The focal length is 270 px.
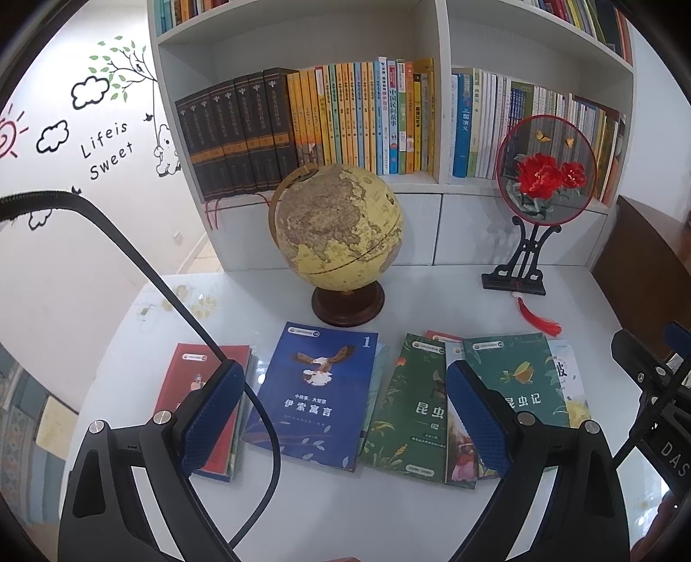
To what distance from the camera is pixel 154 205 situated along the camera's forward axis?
1485 millimetres

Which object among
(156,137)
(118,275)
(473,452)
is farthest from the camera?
(156,137)

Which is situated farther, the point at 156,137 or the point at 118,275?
the point at 156,137

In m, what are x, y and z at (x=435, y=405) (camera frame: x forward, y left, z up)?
(0.337, -0.133, -0.167)

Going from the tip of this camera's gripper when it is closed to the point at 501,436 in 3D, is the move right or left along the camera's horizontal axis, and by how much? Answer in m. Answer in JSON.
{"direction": "right", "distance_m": 0.046}

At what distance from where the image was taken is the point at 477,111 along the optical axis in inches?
14.19

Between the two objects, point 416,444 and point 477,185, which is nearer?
point 416,444

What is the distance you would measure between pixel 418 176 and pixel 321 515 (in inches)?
22.64

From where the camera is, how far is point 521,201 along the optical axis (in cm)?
36.8

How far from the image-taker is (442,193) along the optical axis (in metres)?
0.452

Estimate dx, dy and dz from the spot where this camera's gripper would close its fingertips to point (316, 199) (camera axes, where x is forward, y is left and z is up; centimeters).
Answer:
(18.1, 3.2, 14.3)

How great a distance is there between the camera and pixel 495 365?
35.2 cm

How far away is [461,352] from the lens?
0.387m

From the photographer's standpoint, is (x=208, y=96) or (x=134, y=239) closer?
(x=208, y=96)

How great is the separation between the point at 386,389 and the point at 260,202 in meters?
0.408

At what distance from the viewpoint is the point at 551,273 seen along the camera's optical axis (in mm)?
505

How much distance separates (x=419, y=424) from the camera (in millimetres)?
322

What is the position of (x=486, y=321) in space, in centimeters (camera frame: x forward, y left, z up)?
(44.0, -26.9, -6.2)

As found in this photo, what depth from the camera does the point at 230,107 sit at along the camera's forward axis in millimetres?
359

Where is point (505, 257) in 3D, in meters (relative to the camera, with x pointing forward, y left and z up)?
(0.532, -0.380, 0.072)

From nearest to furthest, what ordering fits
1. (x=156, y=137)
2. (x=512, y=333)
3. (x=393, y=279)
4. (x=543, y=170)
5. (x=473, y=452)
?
(x=473, y=452) → (x=543, y=170) → (x=512, y=333) → (x=393, y=279) → (x=156, y=137)

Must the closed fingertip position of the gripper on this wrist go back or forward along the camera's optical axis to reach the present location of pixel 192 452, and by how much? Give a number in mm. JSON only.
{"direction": "back", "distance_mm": 69}

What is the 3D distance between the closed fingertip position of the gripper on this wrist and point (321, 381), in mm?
277

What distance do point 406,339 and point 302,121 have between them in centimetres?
42.7

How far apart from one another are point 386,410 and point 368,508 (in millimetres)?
144

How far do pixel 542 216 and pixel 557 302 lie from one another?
0.681 feet

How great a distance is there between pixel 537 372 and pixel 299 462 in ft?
1.258
